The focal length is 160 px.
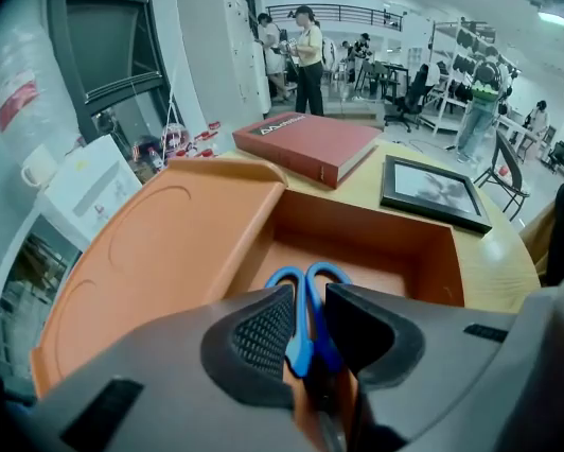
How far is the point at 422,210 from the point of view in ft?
0.476

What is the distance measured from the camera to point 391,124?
6.249 feet

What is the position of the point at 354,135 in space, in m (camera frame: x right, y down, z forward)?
(0.123, -0.157, 0.231)

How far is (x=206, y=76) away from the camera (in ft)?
3.295

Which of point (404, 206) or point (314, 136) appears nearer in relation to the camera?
point (404, 206)

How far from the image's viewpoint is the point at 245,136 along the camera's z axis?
10.96 inches

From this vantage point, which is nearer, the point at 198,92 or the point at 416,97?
the point at 198,92

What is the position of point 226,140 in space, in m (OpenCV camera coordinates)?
(-0.522, -0.759, 1.313)

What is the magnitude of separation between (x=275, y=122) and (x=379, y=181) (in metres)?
0.246

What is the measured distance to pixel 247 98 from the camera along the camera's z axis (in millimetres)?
1313

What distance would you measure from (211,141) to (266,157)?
3.664 feet

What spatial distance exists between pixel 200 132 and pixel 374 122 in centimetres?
231.4

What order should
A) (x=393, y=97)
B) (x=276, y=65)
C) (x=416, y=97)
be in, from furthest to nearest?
(x=276, y=65), (x=393, y=97), (x=416, y=97)

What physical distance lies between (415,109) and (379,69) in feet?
4.681

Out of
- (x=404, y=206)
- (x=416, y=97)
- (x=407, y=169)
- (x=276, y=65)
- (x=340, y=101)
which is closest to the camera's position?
(x=404, y=206)

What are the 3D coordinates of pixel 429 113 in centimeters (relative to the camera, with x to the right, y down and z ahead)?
(280.1, -214.3, 183.8)

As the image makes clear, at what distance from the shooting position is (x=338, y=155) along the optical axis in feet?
0.640

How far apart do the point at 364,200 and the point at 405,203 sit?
0.166 ft

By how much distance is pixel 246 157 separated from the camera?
29.4cm

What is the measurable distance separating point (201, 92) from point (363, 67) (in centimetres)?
355.3

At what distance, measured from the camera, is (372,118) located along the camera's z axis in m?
1.910

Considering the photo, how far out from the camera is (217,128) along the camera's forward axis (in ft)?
4.127

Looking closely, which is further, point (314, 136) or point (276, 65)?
point (276, 65)
